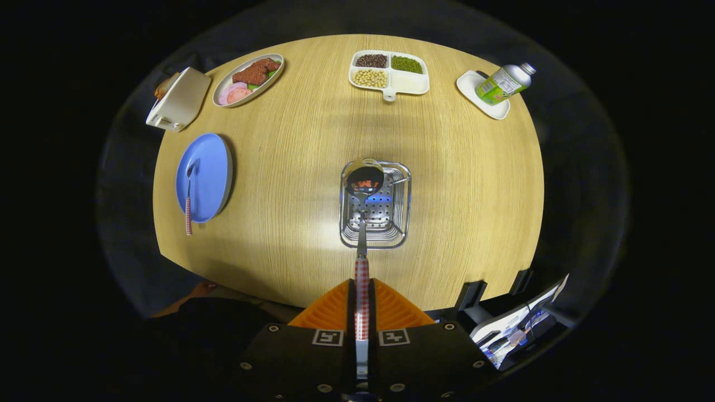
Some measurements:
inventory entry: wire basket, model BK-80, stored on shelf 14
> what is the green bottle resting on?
a small white tray
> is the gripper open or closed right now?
it's closed around a utensil with a red and white patterned handle.
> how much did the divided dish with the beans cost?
i can't tell the price of the dish from a photo.
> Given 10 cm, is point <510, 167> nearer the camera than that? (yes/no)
no
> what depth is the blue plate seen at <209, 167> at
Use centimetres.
Around 28 cm.
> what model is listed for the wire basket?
the model listed is BK-80.
